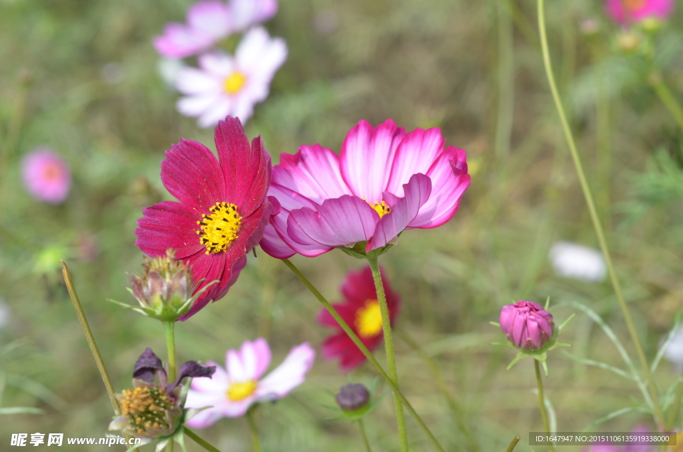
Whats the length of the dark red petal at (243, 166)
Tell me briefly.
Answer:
2.7 centimetres end to end.
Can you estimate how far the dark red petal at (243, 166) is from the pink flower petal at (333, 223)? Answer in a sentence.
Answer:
My estimate is 3.5 centimetres.
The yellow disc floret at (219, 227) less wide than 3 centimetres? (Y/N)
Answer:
Y
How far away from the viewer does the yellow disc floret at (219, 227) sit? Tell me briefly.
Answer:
Around 23.5 centimetres.
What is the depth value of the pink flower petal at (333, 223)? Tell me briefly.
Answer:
Estimated at 21.0 centimetres.
